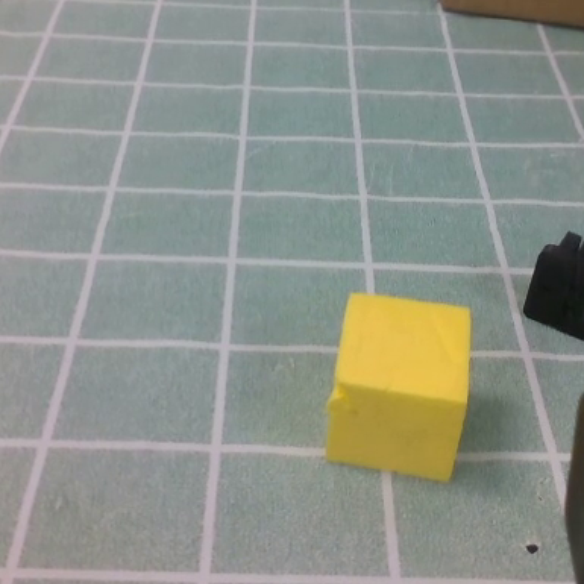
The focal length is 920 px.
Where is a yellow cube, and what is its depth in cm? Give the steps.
Position in the image: (398, 386)
Endpoints: (385, 470), (417, 300)
Apparent span = √((417 - 385)² + (470 - 300)²) = 173 px
Physical span ≈ 4.8 cm
Depth = focal length · physical span / apparent span = 920 · 4.8 / 173 = 25.5 cm
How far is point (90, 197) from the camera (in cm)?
34.9
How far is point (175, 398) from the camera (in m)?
0.276
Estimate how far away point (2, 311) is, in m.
0.301
